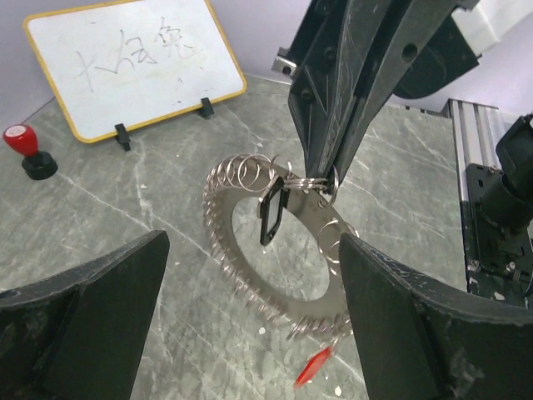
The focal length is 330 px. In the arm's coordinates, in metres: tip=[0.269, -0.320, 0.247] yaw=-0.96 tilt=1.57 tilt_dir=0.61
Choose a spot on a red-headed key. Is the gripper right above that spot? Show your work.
Red-headed key: pixel (315, 367)
Where the gripper would land: (262, 370)
Error right in the picture ≈ 0.053 m
Error up in the picture ≈ 0.003 m
Picture right, in the arm's axes = (cos(yaw), sin(yaw)) = (cos(-0.96), sin(-0.96)) = (0.574, -0.819)
Picture up, in the arm's axes = (-sin(yaw), cos(yaw)) = (0.819, 0.574)
Move = error right × picture right + error up × picture up = 0.053 × (0.574, -0.819) + 0.003 × (0.819, 0.574) = (0.033, -0.042) m
Target = tip + move = (0.269, -0.320) + (0.033, -0.042) = (0.302, -0.362) m
Distance to move = √(0.033² + (-0.042)²) = 0.053 m
Lined up (within 0.02 m)? 0.053 ≥ 0.02, so no
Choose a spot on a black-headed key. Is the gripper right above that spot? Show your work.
Black-headed key: pixel (272, 213)
Where the gripper would land: (262, 370)
Error right in the picture ≈ 0.003 m
Error up in the picture ≈ 0.030 m
Picture right, in the arm's axes = (cos(yaw), sin(yaw)) = (cos(-0.96), sin(-0.96)) = (0.574, -0.819)
Picture up, in the arm's axes = (-sin(yaw), cos(yaw)) = (0.819, 0.574)
Move = error right × picture right + error up × picture up = 0.003 × (0.574, -0.819) + 0.030 × (0.819, 0.574) = (0.026, 0.015) m
Target = tip + move = (0.269, -0.320) + (0.026, 0.015) = (0.295, -0.305) m
Distance to move = √(0.026² + 0.015²) = 0.030 m
Lined up (within 0.02 m)? 0.030 ≥ 0.02, so no
